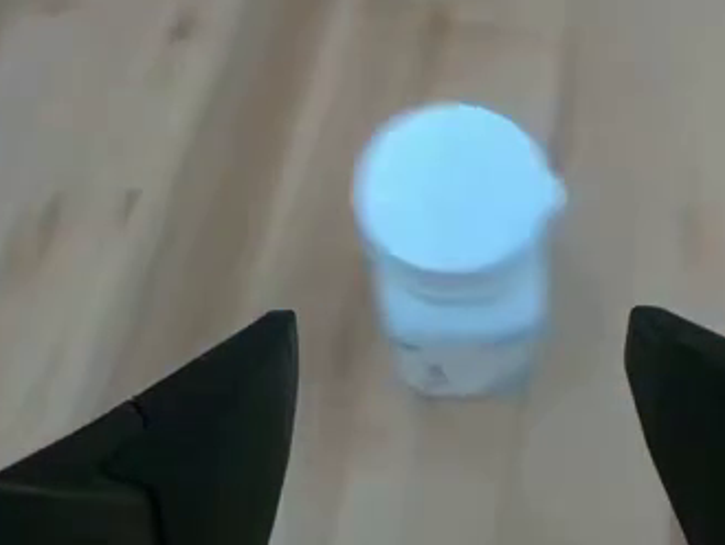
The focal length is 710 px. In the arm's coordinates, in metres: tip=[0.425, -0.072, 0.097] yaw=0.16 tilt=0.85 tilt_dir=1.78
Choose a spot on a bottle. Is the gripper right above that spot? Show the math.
Bottle: at (451, 264)
Spot straight below the gripper: (453, 461)
Offset right in the image ~ -0.001 m
Offset up in the image ~ 0.021 m
Image right, in the arm's axes = (cos(yaw), sin(yaw)) = (cos(0.16), sin(0.16)) = (0.987, 0.159)
Image up, in the arm's axes = (-sin(yaw), cos(yaw)) = (-0.159, 0.987)
Move = offset right * image right + offset up * image up = -0.001 * (0.987, 0.159) + 0.021 * (-0.159, 0.987) = (-0.004, 0.021) m
New position = tip + move = (0.425, -0.072) + (-0.004, 0.021) = (0.421, -0.051) m
Distance to move = sqrt((-0.004)**2 + 0.021**2) = 0.021 m
Lined up (within 0.02 m)? 0.021 >= 0.02, so no
